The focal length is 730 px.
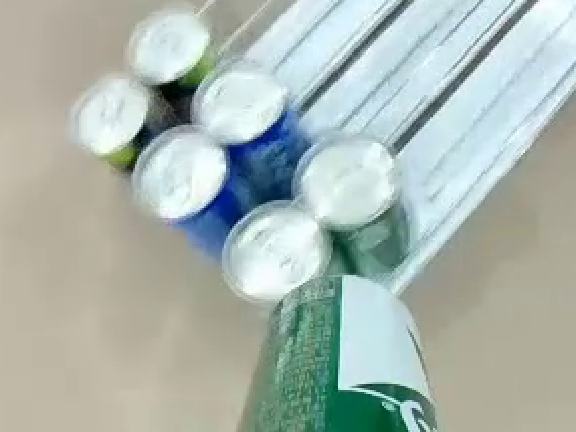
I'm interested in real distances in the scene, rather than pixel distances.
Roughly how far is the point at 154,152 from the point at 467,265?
22.3cm

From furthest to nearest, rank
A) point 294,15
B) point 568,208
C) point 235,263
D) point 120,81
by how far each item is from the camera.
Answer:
point 294,15 → point 568,208 → point 120,81 → point 235,263

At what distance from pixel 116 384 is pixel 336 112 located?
25.7cm

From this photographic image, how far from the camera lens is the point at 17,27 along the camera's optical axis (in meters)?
0.640

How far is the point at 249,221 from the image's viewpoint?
37.0cm

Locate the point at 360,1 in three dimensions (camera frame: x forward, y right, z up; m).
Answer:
(0.561, 0.056, 0.172)

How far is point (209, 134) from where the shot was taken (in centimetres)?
39.4

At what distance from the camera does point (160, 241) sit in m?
0.536

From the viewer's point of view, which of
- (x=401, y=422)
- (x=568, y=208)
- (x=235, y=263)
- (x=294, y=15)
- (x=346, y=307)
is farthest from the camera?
(x=294, y=15)

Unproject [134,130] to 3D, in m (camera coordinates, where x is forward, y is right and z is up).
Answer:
(0.423, -0.091, 0.052)

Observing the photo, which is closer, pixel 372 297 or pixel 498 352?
pixel 372 297

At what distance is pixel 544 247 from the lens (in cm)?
47.2

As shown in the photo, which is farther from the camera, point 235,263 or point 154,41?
point 154,41

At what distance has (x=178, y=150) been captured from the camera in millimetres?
392

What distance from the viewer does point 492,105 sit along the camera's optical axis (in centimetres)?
50.8

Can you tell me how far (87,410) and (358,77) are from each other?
319 mm

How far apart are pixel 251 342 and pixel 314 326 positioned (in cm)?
33.3

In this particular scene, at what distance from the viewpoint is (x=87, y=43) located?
612 mm

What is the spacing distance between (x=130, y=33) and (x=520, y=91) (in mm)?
326

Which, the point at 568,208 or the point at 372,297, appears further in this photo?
the point at 568,208

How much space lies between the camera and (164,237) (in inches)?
21.11

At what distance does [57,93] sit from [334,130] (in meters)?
0.247

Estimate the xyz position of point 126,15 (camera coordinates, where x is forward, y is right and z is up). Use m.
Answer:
(0.613, -0.142, 0.178)
